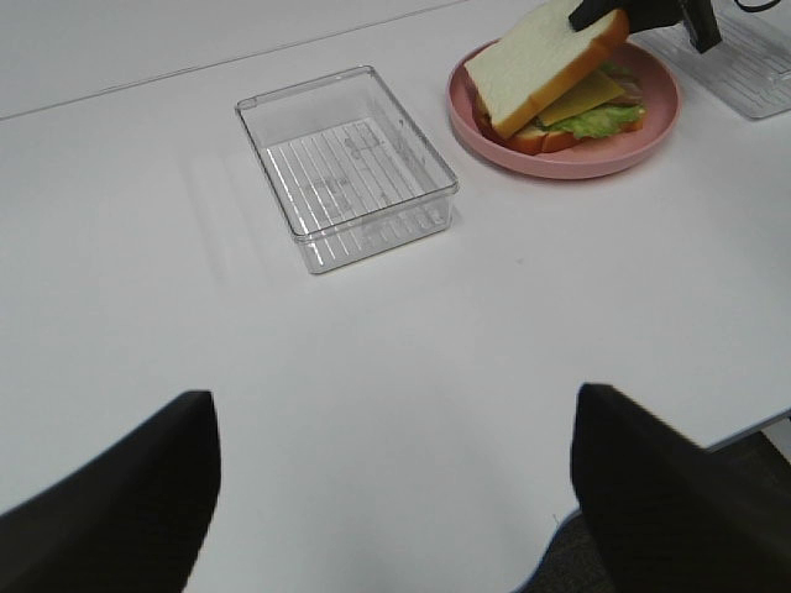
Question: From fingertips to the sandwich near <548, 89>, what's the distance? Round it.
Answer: 0.45 meters

